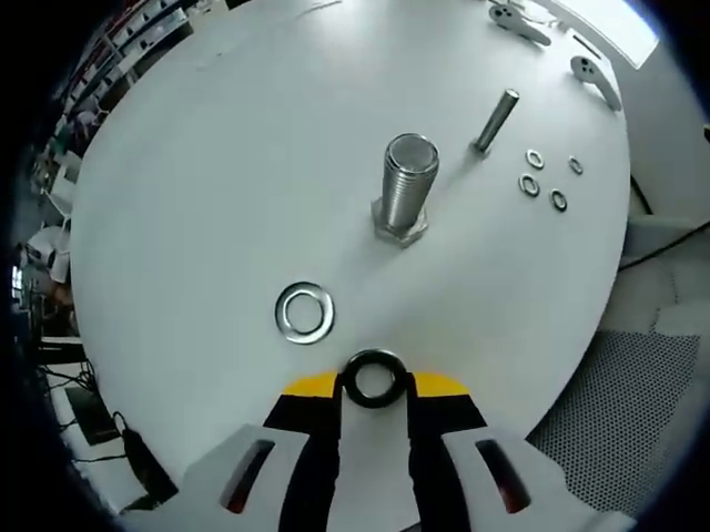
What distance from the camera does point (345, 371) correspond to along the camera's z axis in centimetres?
12.3

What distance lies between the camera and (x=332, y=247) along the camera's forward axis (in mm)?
136

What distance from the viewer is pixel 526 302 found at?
0.420ft

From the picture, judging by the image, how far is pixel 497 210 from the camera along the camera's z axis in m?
0.138

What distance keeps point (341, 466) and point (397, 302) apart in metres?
0.118

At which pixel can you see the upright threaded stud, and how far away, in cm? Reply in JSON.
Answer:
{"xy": [406, 188], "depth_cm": 8.2}

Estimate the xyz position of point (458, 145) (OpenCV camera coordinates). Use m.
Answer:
(0.064, -0.091, 0.146)

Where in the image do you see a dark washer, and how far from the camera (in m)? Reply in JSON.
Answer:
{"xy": [374, 377], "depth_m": 0.124}

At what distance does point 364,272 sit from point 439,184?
75 mm

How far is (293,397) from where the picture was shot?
79 mm

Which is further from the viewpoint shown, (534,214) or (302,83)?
(302,83)

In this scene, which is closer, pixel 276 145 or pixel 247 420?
pixel 247 420

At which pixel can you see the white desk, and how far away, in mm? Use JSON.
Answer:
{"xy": [189, 222], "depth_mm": 143}

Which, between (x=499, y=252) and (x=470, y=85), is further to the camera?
(x=470, y=85)

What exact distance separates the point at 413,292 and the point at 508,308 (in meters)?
0.063

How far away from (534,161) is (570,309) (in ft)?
0.399

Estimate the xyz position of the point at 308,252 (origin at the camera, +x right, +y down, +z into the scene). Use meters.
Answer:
(-0.036, -0.011, 0.136)

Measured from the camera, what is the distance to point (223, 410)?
4.77 inches

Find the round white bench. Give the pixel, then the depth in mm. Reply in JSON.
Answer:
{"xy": [222, 165], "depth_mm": 149}

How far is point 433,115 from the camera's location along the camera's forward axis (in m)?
0.151

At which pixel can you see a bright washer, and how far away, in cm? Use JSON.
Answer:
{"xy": [304, 311], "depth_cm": 13.1}

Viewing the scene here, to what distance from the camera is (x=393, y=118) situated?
151mm
